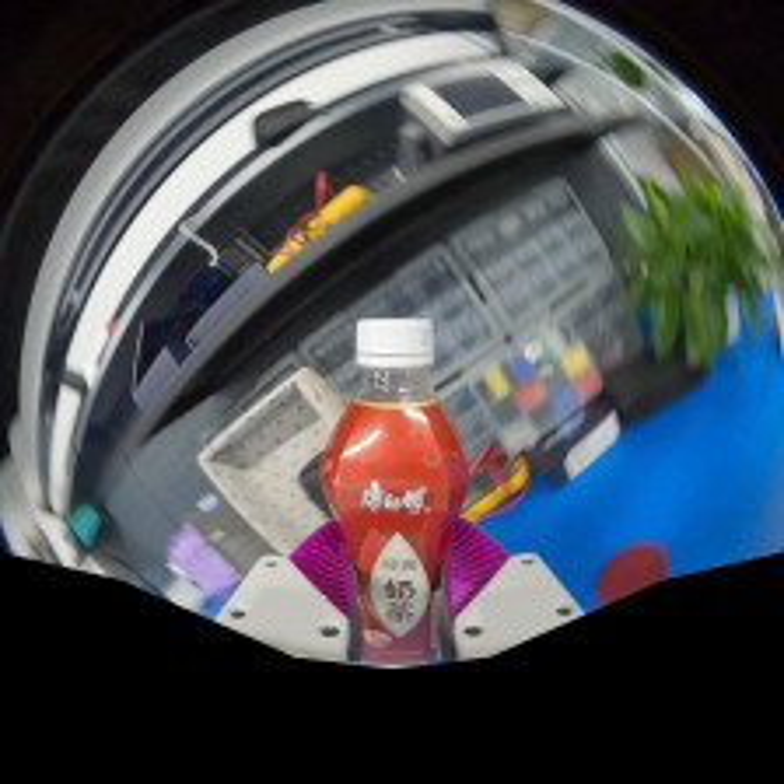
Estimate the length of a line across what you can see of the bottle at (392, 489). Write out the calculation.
Actual size ≈ 5.0 cm
Edge pixels: (330, 505), (466, 472)
Apparent size = √((466 − 330)² + (505 − 472)²) = 140 px
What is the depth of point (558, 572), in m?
0.272
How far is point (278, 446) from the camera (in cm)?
49.5
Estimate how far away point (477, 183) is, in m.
0.445
